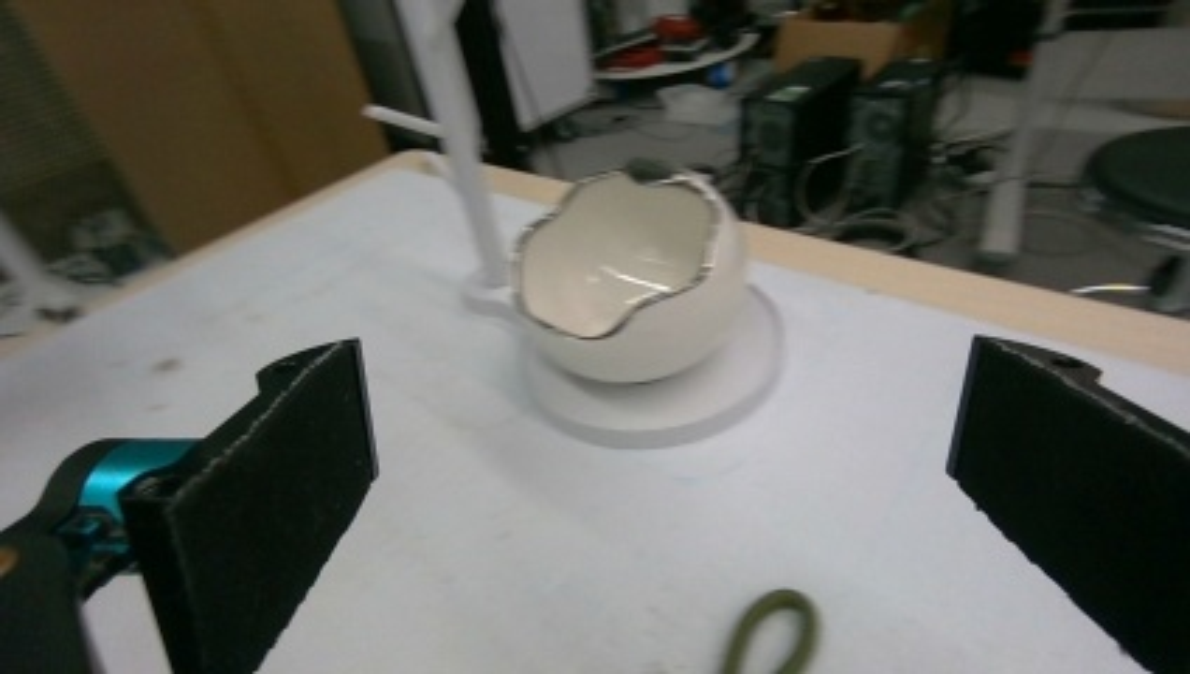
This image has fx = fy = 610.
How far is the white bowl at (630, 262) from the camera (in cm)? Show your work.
True size ≈ 13.1 cm
Opposite edges: (515, 276), (745, 276)
Size in the image = 745 - 515 = 230 px
Depth = focal length * true size / size in the image = 610 * 13.1 / 230 = 34.7 cm
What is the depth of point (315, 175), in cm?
194.3
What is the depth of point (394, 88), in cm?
230.4
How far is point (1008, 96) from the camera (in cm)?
227.8
